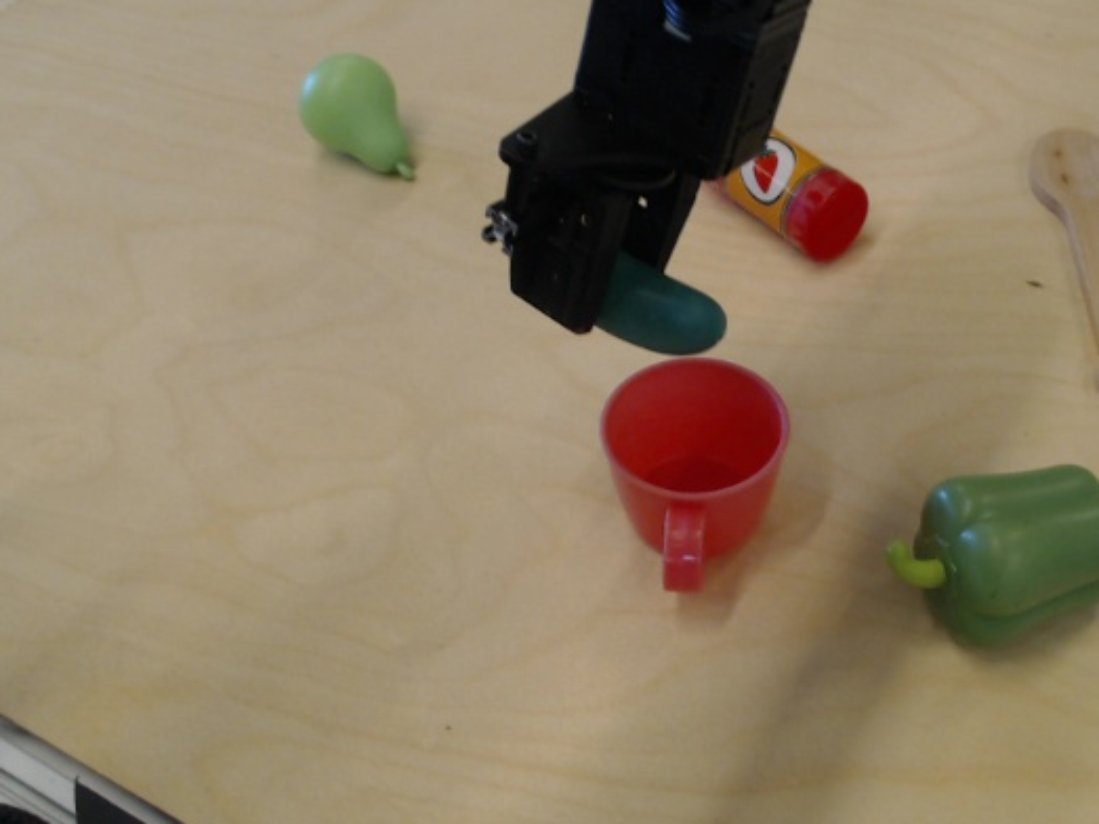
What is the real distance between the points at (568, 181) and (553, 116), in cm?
1.7
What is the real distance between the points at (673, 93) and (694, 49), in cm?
1.3
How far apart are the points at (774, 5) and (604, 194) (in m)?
0.064
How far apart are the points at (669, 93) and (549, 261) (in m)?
0.064
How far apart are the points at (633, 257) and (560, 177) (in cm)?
6.4
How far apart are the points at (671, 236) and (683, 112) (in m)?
0.064
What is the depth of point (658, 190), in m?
0.370
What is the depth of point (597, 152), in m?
0.312
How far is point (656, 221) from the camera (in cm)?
37.6
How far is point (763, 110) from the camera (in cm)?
32.4
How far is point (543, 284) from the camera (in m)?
0.361
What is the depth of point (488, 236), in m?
0.322
